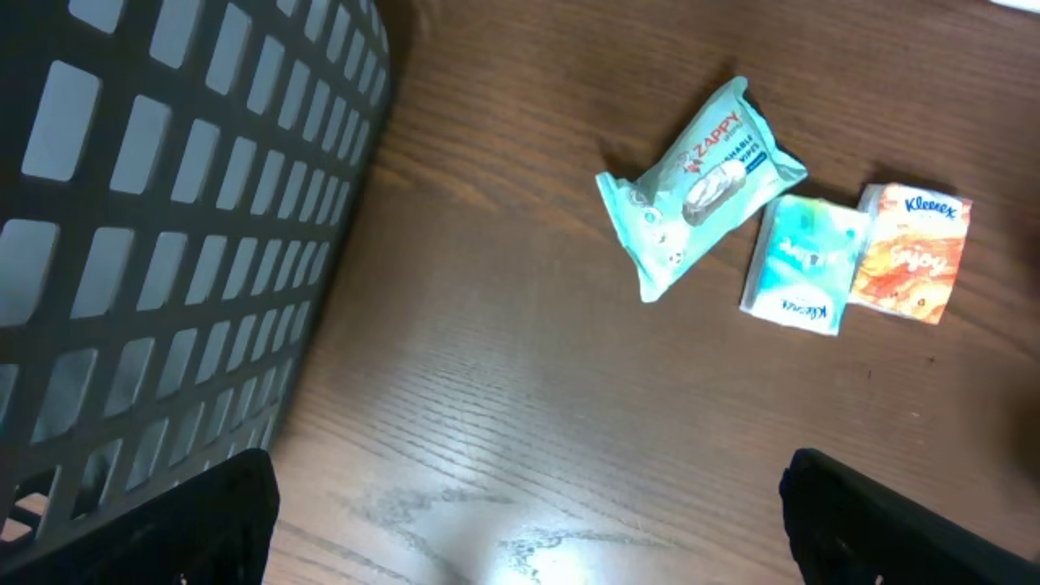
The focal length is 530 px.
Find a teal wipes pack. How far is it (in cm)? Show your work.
Pixel: (723, 171)
Endpoints: (621, 241), (773, 133)
Span in pixels = sqrt((773 - 621)^2 + (241 - 133)^2) = 186 px
Real span: about 10.4 cm
Distance = focal length * real span / span in pixels = 530 * 10.4 / 186 = 29.6 cm
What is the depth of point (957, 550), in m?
0.059
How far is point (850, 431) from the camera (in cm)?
33.2
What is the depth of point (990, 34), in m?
0.318
